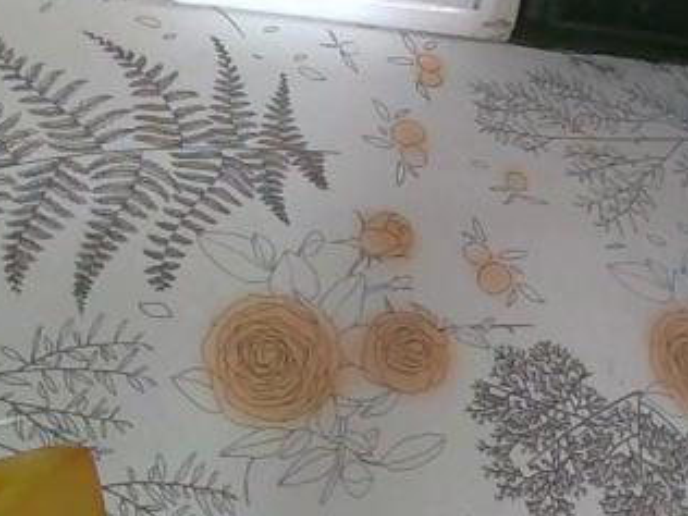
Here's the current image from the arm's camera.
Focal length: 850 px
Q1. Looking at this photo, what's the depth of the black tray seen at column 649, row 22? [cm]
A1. Around 31.2 centimeters.

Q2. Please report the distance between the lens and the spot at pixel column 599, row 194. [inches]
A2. It's 12.3 inches away.

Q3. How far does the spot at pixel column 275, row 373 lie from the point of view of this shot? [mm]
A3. About 250 millimeters.

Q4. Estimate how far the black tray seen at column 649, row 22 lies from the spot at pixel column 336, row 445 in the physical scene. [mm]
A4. Close to 197 millimeters.

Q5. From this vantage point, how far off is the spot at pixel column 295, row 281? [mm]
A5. Estimated at 265 millimeters.

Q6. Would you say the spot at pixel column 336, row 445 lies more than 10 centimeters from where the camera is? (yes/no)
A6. yes

